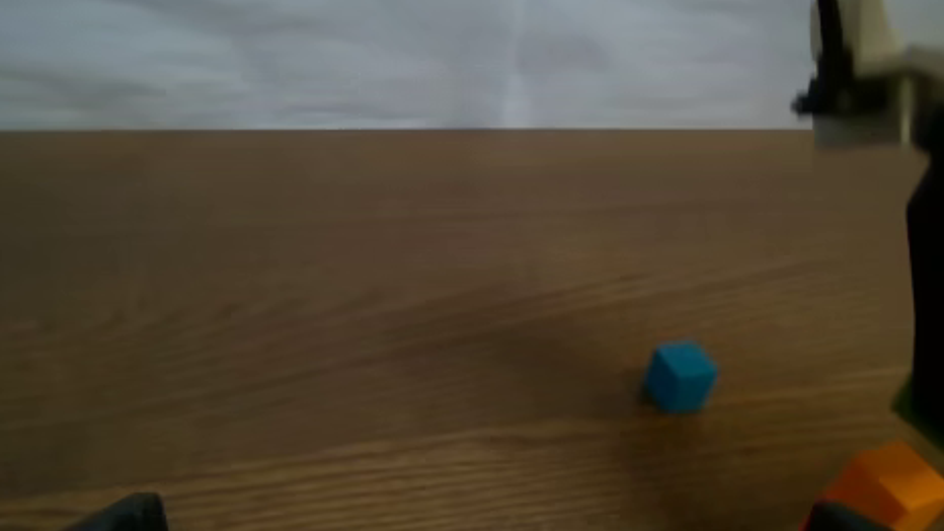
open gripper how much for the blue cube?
about 39 mm

